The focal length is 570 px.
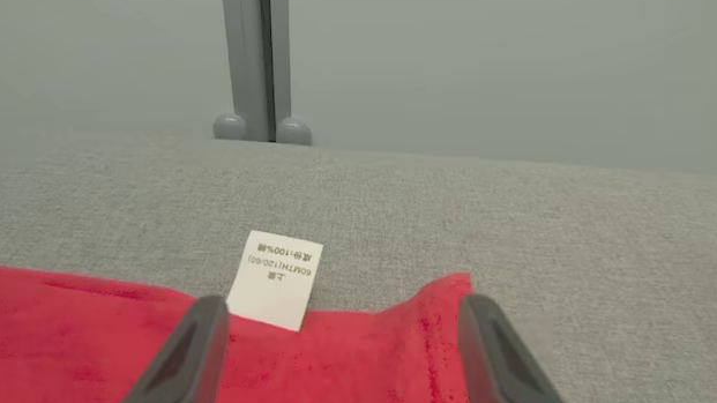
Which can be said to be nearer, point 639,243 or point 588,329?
point 588,329

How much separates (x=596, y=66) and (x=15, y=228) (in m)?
0.543

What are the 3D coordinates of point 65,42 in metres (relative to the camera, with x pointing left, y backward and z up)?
(0.316, -0.614, 0.171)

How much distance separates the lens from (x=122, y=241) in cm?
22.1

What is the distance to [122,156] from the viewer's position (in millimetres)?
299

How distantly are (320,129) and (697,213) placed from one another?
1.416 feet

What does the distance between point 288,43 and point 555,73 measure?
0.273m

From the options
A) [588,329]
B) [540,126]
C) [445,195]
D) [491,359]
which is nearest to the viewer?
[491,359]

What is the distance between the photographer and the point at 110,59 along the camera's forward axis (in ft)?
2.036

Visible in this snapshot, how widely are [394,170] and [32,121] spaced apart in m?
0.540

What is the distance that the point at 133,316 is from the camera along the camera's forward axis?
0.169 m

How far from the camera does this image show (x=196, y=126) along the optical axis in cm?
65.3

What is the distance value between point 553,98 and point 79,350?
0.553 meters

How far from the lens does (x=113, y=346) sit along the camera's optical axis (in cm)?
16.1

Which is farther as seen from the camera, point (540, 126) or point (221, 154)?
point (540, 126)

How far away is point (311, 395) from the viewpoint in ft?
0.511

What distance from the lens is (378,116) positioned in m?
0.635

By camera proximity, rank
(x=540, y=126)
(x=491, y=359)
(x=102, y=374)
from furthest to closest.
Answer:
(x=540, y=126) > (x=102, y=374) > (x=491, y=359)

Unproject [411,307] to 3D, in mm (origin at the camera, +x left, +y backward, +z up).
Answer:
(-17, -180, -34)

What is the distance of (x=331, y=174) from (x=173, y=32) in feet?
1.286

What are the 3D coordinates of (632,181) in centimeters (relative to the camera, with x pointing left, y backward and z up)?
(-14.3, -30.8, 1.0)

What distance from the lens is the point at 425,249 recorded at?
0.763 feet

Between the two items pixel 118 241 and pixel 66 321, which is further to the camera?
pixel 118 241
